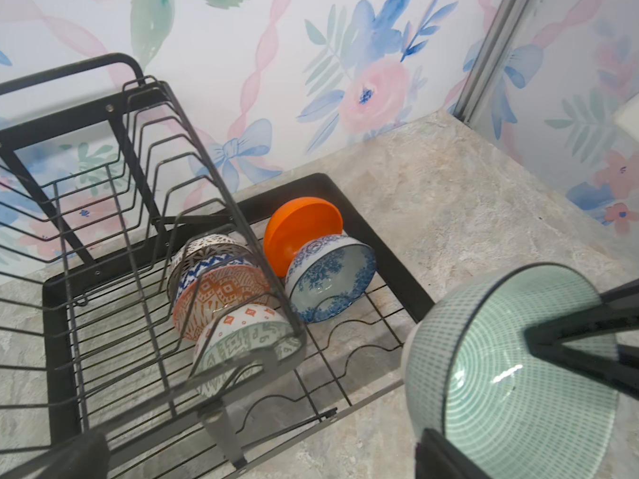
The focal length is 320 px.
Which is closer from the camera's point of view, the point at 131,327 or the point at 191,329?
the point at 191,329

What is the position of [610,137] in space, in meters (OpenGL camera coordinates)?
(0.431, 0.142, -0.582)

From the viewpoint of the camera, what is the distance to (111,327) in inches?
14.72

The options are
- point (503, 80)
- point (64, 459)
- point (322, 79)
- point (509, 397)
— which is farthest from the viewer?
point (503, 80)

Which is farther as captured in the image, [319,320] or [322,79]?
[322,79]

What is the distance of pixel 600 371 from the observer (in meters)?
0.183

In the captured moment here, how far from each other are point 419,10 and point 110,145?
48.5 centimetres

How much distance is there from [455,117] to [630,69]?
0.249 metres

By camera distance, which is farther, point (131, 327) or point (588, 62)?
point (588, 62)

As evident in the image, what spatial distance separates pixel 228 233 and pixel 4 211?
0.304 m

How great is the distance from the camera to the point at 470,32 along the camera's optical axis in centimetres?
61.8

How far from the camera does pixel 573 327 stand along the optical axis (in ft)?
0.611

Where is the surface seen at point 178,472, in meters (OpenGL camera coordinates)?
(-0.147, -0.229, -0.298)

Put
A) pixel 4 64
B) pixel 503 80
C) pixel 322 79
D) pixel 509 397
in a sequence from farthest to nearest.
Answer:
pixel 503 80 > pixel 322 79 > pixel 4 64 > pixel 509 397

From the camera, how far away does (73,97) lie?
33.1cm

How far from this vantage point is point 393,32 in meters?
0.527

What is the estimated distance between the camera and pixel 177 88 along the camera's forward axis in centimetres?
39.3

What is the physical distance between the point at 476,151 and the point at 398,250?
26.6 cm

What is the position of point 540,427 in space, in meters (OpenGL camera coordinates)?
(0.125, -0.103, -0.202)

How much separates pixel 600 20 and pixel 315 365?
2.005 feet

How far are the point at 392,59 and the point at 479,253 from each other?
317mm

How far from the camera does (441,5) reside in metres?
0.543

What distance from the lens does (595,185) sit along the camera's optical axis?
2.004ft
